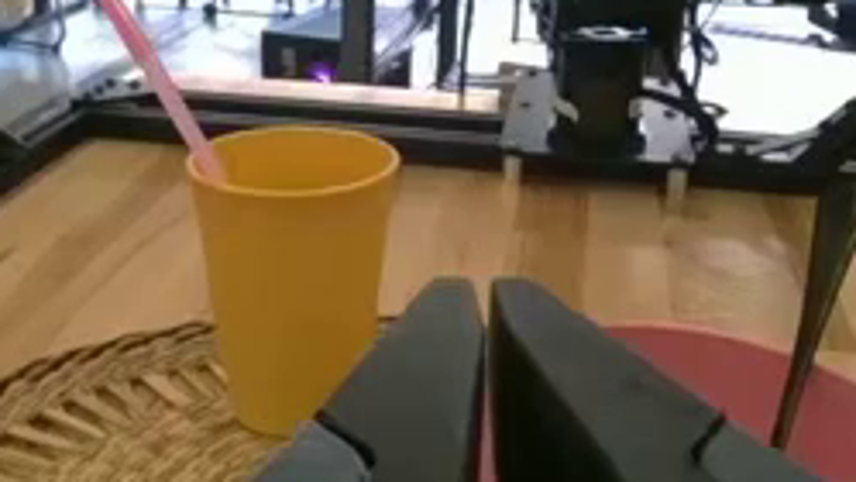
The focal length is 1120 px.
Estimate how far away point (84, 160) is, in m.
0.761
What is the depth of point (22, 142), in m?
0.716
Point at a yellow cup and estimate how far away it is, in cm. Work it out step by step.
Pixel: (297, 211)
Endpoints: (211, 280), (379, 280)
Span in the image = 379 - 211 = 168 px
Real span ≈ 6.2 cm
Distance from the camera = focal length × real span / span in the image = 1120 × 6.2 / 168 = 41.3 cm
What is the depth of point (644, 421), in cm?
7.4
